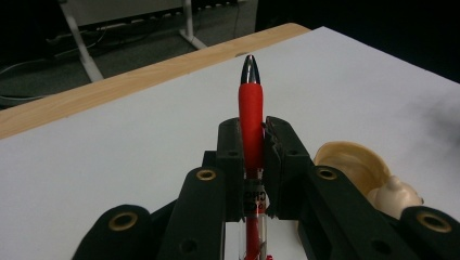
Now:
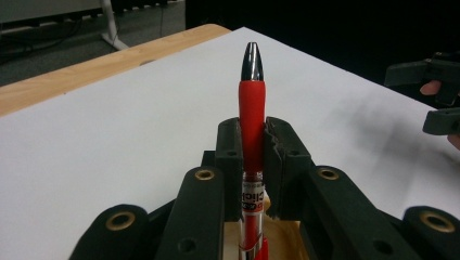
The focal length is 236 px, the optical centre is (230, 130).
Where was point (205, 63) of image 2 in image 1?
[290, 57]
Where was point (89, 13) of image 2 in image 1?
[170, 11]
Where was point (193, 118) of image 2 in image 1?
[284, 99]
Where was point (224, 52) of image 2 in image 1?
[306, 48]
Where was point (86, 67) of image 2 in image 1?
[196, 56]
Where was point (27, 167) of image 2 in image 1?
[175, 119]
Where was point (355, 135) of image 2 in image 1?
[428, 126]
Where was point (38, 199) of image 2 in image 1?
[186, 139]
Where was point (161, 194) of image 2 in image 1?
hidden
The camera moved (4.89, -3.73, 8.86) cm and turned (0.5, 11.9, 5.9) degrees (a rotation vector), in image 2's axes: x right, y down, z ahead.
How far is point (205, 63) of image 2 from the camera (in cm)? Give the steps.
Same point in image 1: (290, 57)
Lens distortion: small
With the camera's turn undone = (290, 57) rotated by (-0.5, -11.9, -5.9) degrees = (232, 58)
Shift in x = 232 − 205 = 27 px
Pixels from centre = 232 − 230 = 2 px
Depth = (focal length × move right − pixels from centre × move ahead) ÷ shift = (236 × 4.89 − 2 × 8.86) ÷ 27 = (1154.04 − 17.72) ÷ 27 = 1136.32 ÷ 27 = 42.1 cm
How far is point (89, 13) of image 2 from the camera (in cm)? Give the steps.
Same point in image 1: (170, 11)
Lens distortion: small
With the camera's turn undone = (170, 11) rotated by (-0.5, -11.9, -5.9) degrees = (101, 14)
Shift in x = 101 − 89 = 12 px
Pixels from centre = 101 − 230 = -129 px
Depth = (focal length × move right − pixels from centre × move ahead) ÷ shift = (236 × 4.89 − (-129) × 8.86) ÷ 12 = (1154.04 − (-1142.94)) ÷ 12 = 2296.98 ÷ 12 = 191.4 cm
